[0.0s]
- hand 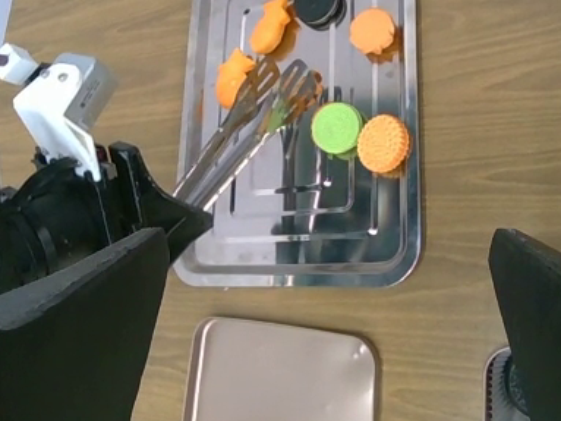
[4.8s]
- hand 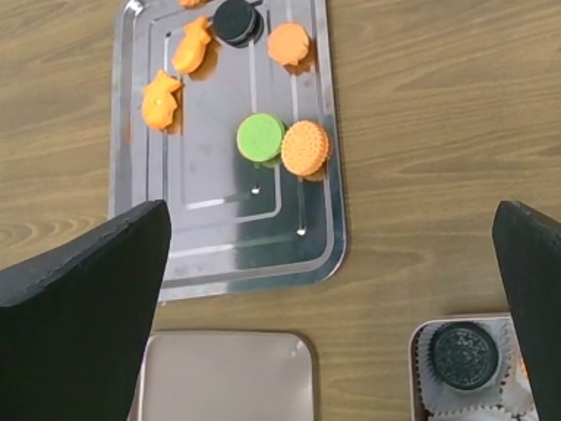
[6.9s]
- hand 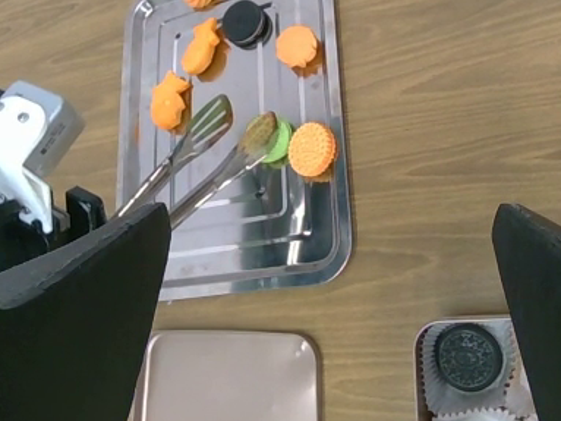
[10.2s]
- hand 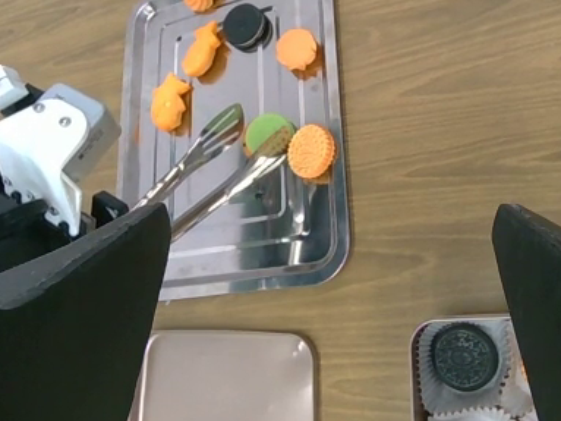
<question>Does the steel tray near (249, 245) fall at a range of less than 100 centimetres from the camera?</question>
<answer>Yes.</answer>
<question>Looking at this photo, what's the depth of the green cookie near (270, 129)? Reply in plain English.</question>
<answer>Roughly 53.8 centimetres.</answer>
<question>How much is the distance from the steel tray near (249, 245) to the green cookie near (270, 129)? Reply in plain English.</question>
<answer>Straight line: 10.9 centimetres.</answer>
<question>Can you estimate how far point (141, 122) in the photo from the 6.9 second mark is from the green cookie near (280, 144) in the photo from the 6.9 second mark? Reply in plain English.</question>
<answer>18.9 centimetres or so.</answer>
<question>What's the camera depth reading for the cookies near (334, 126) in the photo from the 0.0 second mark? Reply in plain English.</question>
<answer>50.0 centimetres from the camera.</answer>
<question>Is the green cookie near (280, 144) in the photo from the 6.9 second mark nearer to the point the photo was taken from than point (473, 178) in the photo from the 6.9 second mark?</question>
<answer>No.</answer>
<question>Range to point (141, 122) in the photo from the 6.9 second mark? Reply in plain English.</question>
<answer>Point (141, 122) in the photo from the 6.9 second mark sits about 63.2 centimetres away.</answer>
